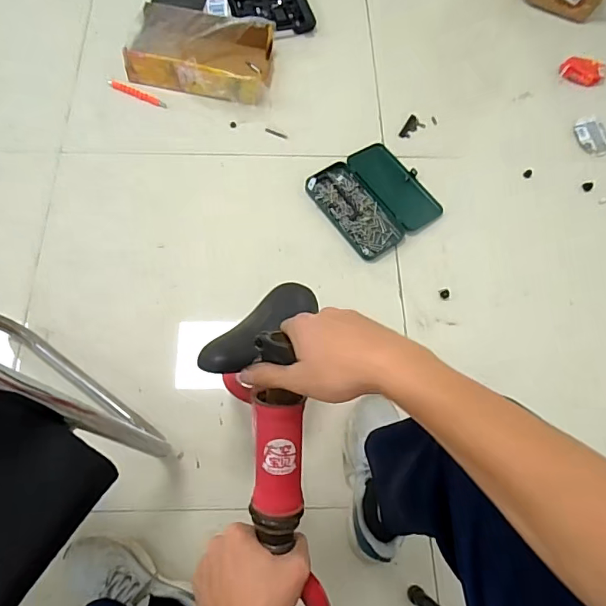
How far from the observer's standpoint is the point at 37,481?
1.474ft

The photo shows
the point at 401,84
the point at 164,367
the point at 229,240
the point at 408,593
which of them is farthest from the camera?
the point at 401,84

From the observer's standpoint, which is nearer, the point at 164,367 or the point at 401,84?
the point at 164,367

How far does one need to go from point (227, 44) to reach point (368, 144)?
0.445 metres

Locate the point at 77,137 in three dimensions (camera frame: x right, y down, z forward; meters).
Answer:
(-0.554, -0.406, 1.122)

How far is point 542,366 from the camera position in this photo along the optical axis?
101.8 centimetres

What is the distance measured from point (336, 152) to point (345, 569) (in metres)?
0.888

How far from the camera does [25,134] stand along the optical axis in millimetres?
1101

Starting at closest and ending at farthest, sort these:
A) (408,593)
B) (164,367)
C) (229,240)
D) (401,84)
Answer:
(408,593), (164,367), (229,240), (401,84)

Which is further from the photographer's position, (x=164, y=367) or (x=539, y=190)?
(x=539, y=190)

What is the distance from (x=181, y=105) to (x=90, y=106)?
0.225 meters

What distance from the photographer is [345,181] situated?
1.109m

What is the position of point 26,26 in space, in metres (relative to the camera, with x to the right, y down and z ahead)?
(-0.742, -0.740, 1.214)

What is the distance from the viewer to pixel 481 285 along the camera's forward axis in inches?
41.08

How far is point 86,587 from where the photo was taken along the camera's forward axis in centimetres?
76.0

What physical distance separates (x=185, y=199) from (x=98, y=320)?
0.336 meters

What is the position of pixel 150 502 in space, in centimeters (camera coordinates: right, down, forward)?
(-27.9, 36.4, 84.8)

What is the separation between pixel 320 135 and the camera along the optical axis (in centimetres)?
116.8

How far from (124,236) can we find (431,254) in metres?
0.690

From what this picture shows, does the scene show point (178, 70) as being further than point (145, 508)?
Yes

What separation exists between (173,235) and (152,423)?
419 millimetres

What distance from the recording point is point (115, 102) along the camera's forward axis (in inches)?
45.39

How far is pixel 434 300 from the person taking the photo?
3.407 ft
